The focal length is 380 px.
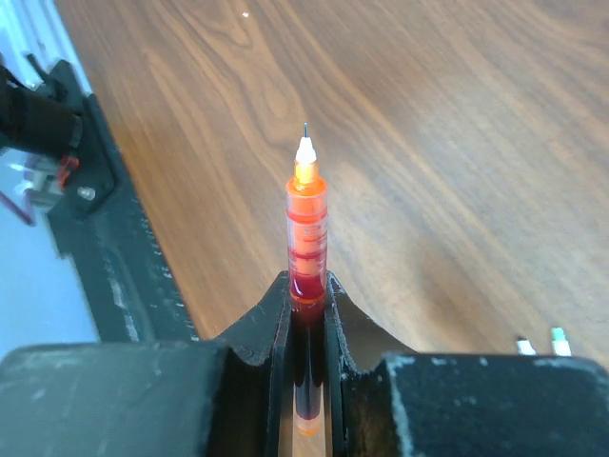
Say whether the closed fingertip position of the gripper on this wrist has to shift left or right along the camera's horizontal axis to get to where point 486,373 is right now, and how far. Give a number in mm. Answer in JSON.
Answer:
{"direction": "right", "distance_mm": 17}

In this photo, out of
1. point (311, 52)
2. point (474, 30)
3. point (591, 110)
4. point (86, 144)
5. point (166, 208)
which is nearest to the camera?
point (591, 110)

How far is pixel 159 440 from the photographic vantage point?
0.030 m

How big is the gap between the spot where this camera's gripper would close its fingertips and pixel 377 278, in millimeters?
130

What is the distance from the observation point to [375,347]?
0.077 m

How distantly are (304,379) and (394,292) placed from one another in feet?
0.535

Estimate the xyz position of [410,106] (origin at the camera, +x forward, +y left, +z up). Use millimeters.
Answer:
(270, -71, 93)

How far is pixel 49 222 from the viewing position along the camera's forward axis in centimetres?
43.2

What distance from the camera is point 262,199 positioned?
31.7cm

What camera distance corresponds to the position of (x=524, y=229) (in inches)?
9.14

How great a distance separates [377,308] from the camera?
0.267 meters

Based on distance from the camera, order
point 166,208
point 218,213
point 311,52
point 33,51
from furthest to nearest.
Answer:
point 33,51 → point 166,208 → point 218,213 → point 311,52

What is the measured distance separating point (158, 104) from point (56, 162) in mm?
141

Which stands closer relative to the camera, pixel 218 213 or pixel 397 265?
pixel 397 265

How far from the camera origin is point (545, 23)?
0.781ft

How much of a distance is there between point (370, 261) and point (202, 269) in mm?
156

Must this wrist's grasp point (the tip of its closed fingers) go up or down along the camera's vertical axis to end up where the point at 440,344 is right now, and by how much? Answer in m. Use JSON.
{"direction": "down", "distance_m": 0.055}

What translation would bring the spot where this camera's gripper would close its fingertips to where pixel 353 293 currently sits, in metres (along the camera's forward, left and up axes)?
(0.126, -0.032, -0.026)

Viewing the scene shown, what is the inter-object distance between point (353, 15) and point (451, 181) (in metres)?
0.158

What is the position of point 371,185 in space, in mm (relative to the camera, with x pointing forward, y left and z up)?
(277, -44, 36)

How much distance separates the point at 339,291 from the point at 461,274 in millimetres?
156

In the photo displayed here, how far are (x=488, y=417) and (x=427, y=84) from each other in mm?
274

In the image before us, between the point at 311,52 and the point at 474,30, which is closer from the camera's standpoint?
the point at 474,30

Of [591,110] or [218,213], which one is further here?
[218,213]

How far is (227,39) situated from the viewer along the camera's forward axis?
0.351 meters

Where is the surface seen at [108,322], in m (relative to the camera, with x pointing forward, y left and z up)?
(0.374, 0.205, -0.088)

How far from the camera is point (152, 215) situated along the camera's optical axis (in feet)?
1.213
